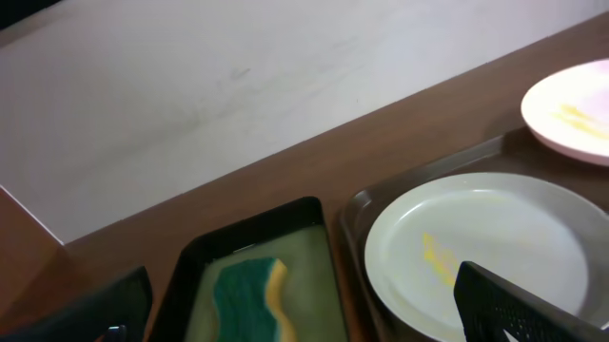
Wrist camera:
Q1. Of the two, point (142, 61) and point (576, 292), which is closest to the camera?
A1. point (576, 292)

Q2. Depth check: which is nearer the camera, point (363, 216) or point (539, 25)?
A2. point (363, 216)

Q3. How far off is point (142, 61) from point (363, 216)? Give it in m. Number only.
A3. 0.461

